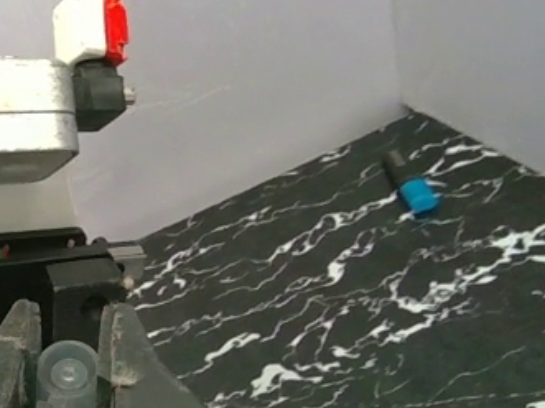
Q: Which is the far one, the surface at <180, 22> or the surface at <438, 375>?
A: the surface at <180, 22>
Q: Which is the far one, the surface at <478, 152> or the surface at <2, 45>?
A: the surface at <478, 152>
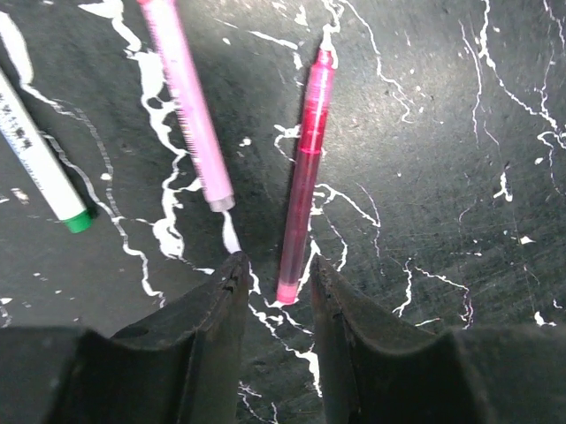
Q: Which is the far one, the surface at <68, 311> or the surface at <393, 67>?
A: the surface at <68, 311>
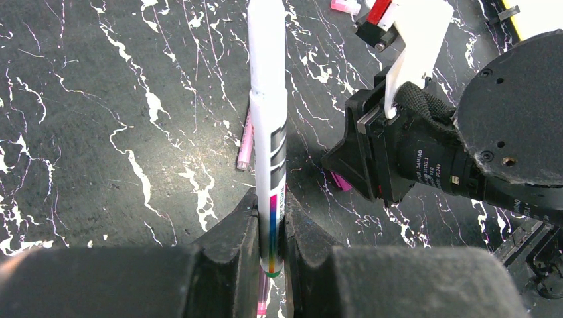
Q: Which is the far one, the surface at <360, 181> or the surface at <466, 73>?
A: the surface at <466, 73>
